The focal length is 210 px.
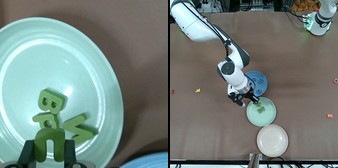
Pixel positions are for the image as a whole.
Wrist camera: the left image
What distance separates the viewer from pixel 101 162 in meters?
0.222

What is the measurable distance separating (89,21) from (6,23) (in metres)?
0.114

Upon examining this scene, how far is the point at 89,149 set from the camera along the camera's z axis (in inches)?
9.46

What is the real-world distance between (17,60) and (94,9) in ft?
0.375

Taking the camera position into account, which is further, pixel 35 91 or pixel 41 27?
pixel 35 91

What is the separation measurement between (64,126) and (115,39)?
0.116m

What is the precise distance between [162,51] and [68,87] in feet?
0.352

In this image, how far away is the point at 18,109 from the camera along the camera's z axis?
269mm

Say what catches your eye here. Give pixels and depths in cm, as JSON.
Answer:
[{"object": "green plate", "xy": [15, 70], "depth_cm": 26.0}, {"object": "green letter", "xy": [49, 133], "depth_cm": 14.7}]

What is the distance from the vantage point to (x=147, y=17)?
207 mm

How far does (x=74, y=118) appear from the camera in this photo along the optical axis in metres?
0.240

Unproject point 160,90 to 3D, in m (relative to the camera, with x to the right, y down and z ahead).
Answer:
(0.077, 0.006, 0.215)

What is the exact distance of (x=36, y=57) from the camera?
0.247 metres

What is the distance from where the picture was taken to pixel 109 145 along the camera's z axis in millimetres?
219

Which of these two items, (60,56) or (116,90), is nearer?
(116,90)

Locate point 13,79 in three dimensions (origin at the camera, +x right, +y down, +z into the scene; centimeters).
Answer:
(-9.3, -0.6, 26.3)

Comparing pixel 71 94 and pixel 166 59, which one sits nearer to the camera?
pixel 166 59

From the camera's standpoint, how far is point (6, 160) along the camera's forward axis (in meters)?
0.266
